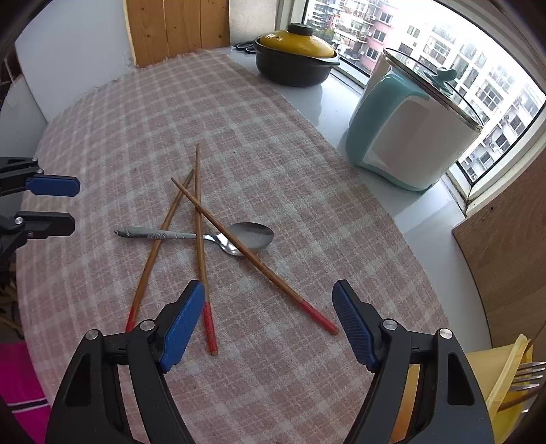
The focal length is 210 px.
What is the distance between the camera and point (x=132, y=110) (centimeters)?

Somewhere near 26.9 centimeters.

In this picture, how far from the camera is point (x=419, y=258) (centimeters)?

Approximately 21.3 centimeters.

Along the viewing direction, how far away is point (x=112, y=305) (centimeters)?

It's roughly 15.4 centimeters from the lens.

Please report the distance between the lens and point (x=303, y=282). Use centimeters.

Looks like 18.7 centimeters.

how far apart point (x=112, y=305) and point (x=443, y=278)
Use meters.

Looks like 0.394 meters.

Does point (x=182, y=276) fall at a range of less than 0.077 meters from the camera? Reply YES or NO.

NO

